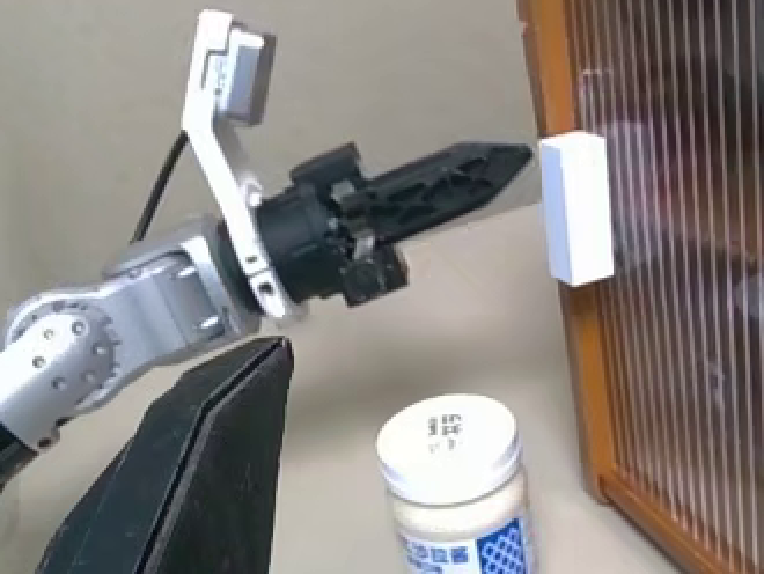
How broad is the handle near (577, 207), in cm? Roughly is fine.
That'd be about 3 cm.

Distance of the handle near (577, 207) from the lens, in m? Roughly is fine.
The camera is 0.36 m from the handle near (577, 207).

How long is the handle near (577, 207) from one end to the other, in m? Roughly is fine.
About 0.06 m, I think.

